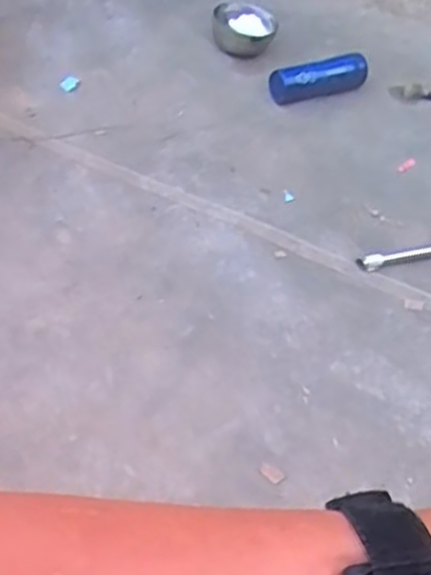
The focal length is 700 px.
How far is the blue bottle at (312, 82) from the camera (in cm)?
123.5
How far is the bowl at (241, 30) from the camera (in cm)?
131.7
